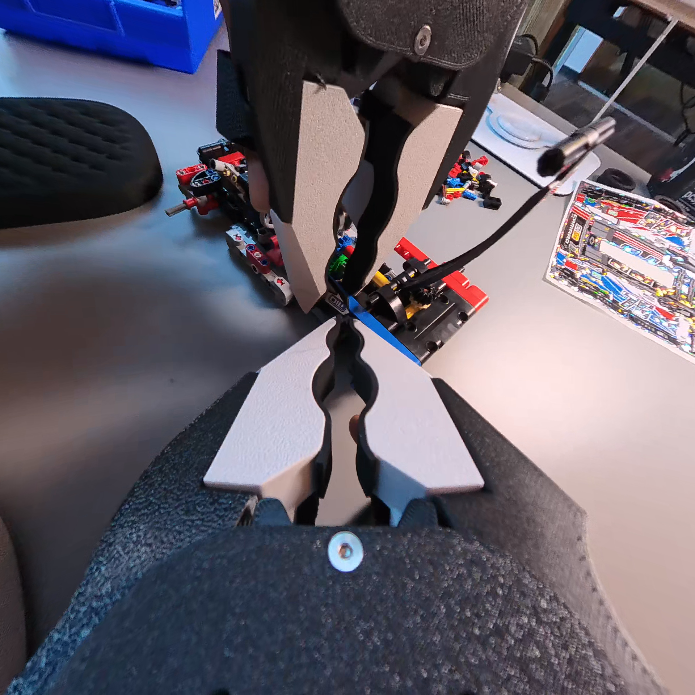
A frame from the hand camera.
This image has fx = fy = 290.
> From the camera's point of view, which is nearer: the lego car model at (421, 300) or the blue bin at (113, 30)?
the lego car model
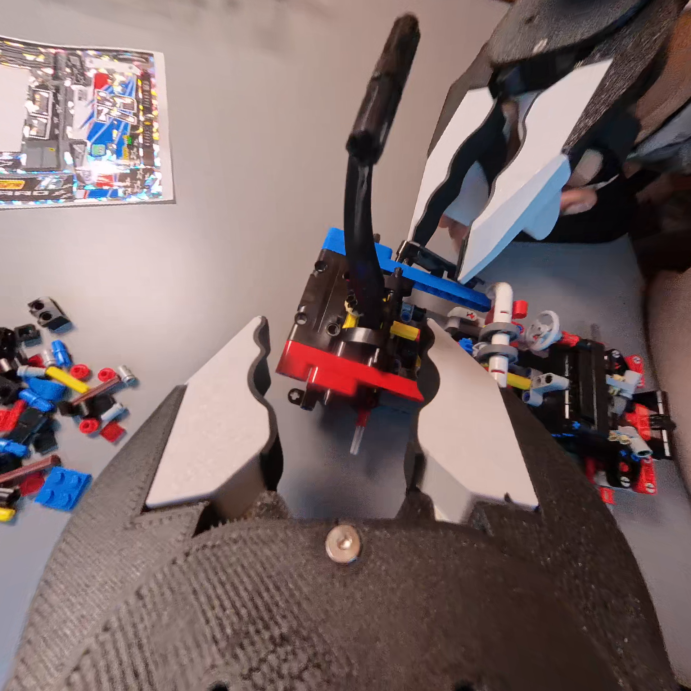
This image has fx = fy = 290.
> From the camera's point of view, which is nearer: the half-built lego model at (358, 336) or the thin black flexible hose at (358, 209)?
the thin black flexible hose
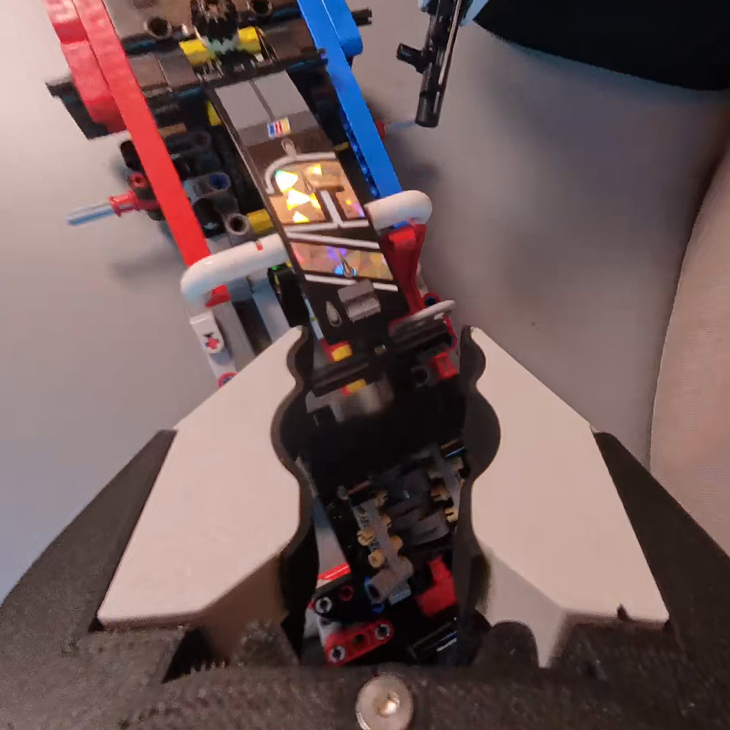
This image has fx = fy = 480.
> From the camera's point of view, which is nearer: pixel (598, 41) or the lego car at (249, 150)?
the lego car at (249, 150)
